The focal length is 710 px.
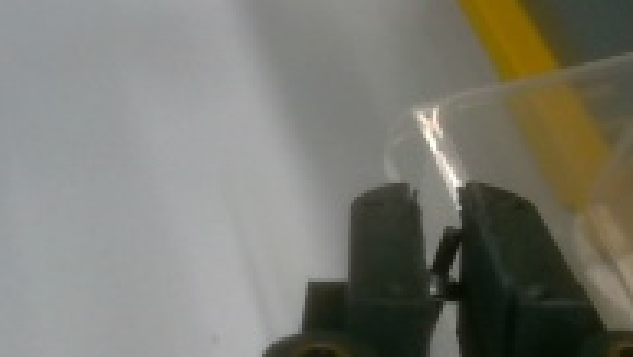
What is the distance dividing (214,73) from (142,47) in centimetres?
3.2

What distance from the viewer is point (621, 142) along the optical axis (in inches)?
7.86

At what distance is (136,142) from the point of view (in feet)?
0.891

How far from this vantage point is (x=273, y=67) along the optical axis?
29.2 centimetres

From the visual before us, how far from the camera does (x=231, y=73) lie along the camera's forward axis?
0.949ft

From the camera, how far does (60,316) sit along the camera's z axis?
236mm

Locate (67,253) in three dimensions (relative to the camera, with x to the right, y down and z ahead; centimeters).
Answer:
(-8.4, 2.6, 24.8)

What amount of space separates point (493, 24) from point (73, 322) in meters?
0.189

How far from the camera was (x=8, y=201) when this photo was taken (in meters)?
0.257

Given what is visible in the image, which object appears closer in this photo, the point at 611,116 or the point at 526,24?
the point at 611,116

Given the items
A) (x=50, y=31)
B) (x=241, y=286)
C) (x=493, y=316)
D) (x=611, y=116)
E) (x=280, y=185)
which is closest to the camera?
(x=493, y=316)

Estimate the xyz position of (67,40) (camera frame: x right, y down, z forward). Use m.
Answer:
(-0.099, -0.055, 0.295)

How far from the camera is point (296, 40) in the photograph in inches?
11.77

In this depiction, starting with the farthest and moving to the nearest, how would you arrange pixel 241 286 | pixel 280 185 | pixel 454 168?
pixel 280 185 → pixel 241 286 → pixel 454 168

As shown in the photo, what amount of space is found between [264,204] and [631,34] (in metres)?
0.137

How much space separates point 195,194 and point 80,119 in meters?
0.055

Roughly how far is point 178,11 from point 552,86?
0.187m

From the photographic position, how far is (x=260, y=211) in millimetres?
258

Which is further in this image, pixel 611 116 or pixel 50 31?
pixel 50 31

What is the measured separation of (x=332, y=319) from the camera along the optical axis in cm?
8.5

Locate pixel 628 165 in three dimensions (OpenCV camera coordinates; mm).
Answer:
(92, -4, 203)

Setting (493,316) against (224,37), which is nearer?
(493,316)

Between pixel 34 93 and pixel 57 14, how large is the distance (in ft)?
0.131
